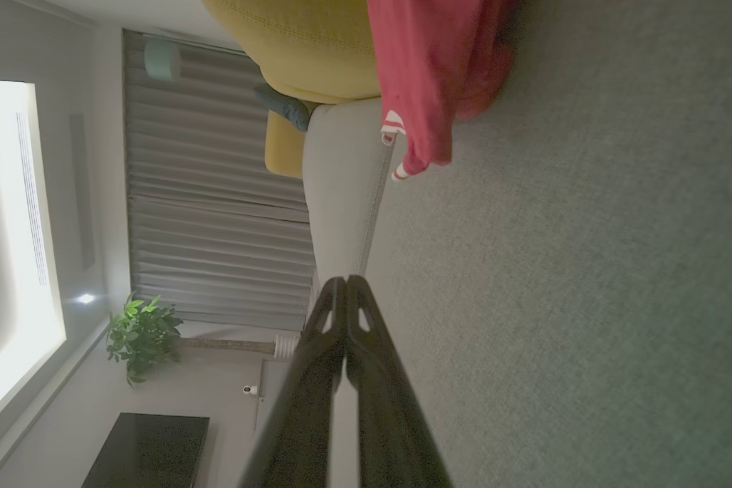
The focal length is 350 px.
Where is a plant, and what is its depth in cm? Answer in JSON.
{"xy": [144, 335], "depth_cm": 331.4}
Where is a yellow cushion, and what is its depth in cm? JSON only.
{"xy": [283, 152], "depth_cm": 282.6}
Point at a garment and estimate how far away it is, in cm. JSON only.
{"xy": [436, 15], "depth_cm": 16.4}
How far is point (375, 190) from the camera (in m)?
0.63
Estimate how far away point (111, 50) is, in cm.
315.6
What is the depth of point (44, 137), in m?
2.73
